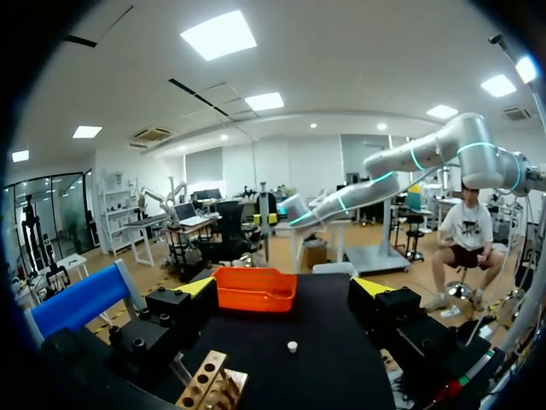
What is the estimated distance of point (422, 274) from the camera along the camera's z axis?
5.449 ft

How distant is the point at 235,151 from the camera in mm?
5163

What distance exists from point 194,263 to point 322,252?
182.9 cm

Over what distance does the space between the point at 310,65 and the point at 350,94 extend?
1152 millimetres

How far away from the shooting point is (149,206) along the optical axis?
4.322 m

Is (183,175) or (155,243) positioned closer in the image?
(155,243)

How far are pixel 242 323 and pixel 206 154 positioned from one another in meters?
5.827

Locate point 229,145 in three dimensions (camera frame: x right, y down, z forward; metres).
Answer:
(-1.633, -2.103, 5.164)

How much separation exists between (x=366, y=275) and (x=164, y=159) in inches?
251.85

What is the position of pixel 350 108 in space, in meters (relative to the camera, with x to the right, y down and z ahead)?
(1.408, -2.177, 3.089)

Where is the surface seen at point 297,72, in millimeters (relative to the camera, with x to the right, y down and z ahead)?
(204, -1874, 1857)

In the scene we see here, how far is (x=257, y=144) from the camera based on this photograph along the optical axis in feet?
16.664

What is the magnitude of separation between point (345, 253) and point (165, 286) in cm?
254.8

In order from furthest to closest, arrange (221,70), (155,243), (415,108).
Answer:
1. (155,243)
2. (415,108)
3. (221,70)

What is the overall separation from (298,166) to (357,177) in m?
1.738

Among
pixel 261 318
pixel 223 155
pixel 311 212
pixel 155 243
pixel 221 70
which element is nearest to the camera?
pixel 261 318

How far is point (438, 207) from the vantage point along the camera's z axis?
2869 millimetres

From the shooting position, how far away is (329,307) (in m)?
0.502

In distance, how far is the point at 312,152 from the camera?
195.74 inches

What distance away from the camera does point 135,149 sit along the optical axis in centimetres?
367.3

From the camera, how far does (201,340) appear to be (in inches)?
14.48

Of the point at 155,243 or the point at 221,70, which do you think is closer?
the point at 221,70
